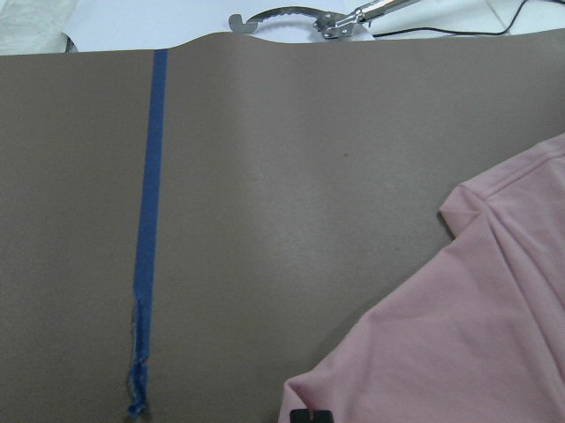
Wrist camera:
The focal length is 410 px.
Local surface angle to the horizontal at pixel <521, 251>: 3 degrees
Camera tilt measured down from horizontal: 57 degrees
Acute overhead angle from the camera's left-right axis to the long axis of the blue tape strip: 84 degrees
